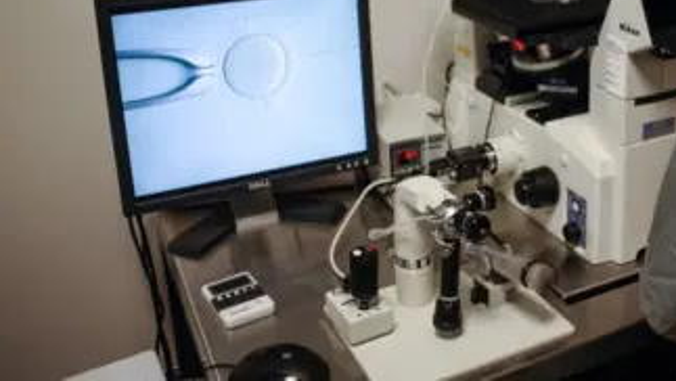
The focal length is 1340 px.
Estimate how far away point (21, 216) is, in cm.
207.2
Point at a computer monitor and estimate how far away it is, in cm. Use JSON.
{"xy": [237, 86], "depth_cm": 195.3}
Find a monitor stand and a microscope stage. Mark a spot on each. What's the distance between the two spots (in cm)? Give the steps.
Monitor stand: at (254, 218), depth ≈ 204.8 cm
Microscope stage: at (538, 13), depth ≈ 196.2 cm
Gap across the image ≈ 53.0 cm
Depth gap = 204.8 - 196.2 = 8.6 cm
Straight-line distance = √(gap across the image² + depth gap²) = √(53.0² + 8.6²) = 53.7 cm
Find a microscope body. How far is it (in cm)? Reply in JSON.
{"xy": [618, 118], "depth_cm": 184.9}
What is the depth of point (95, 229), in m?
2.14
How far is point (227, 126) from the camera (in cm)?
196.2
